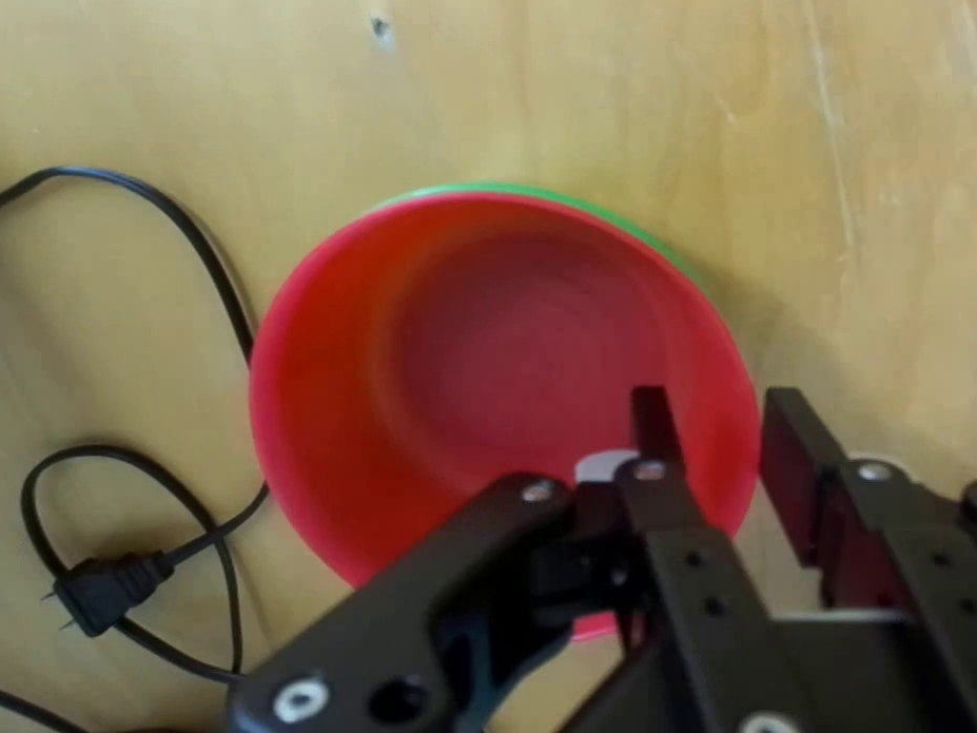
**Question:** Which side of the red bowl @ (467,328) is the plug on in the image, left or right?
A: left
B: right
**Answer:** A

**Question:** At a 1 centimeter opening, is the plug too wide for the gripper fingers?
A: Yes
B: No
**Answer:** A

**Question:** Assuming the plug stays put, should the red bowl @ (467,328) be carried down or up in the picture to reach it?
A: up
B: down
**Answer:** B

